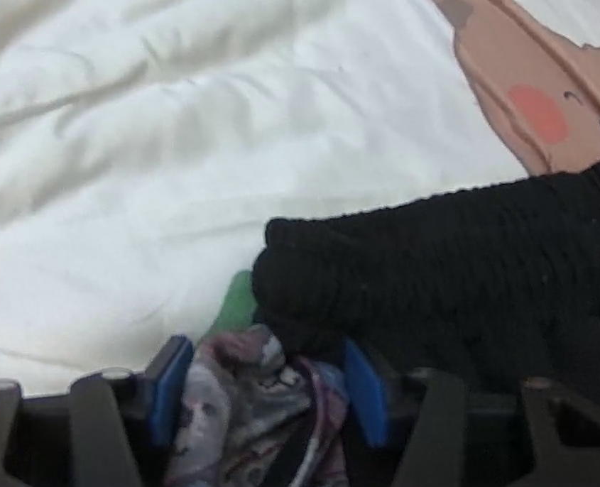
The camera sees the spot at (x=451, y=444) at a depth of 0.073m.
The image puts the spot at (x=574, y=146) at a depth of 0.232m.
The distance between the lens and the spot at (x=393, y=33) is 0.232m.
